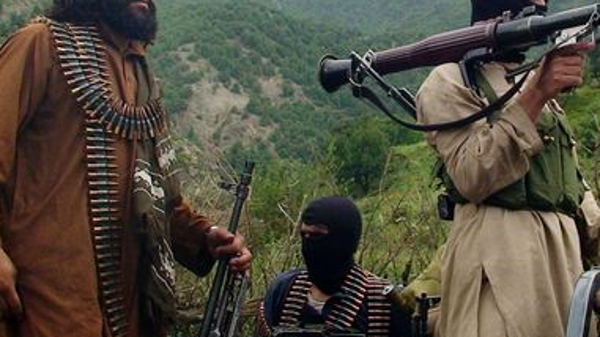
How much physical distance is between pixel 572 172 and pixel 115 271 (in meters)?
1.48

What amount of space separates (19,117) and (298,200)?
4.17 meters

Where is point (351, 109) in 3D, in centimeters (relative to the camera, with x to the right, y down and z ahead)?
(221, -251, 4994)

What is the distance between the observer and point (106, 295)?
3773mm

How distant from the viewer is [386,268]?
22.3ft

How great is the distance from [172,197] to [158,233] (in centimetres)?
26

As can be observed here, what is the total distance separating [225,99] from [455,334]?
2221 inches

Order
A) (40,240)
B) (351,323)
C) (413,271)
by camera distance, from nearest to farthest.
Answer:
(40,240) < (351,323) < (413,271)

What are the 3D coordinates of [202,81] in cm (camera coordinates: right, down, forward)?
(-502, -452, 6117)

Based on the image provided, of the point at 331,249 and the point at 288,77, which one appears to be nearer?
the point at 331,249

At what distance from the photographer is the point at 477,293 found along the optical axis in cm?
317

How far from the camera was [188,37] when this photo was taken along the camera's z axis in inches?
2579

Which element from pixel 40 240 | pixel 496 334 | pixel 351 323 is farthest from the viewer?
pixel 351 323

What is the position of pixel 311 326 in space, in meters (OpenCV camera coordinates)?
(0.04, 0.60, 4.51)

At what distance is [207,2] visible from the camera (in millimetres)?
73641

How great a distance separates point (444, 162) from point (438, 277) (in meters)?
0.81

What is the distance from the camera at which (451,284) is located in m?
3.28

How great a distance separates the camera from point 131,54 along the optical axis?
4.10 meters

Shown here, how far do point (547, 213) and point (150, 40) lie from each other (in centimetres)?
157

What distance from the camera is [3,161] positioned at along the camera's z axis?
142 inches

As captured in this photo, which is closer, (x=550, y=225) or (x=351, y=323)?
(x=550, y=225)

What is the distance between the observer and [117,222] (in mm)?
3847

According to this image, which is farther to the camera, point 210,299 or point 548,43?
point 210,299
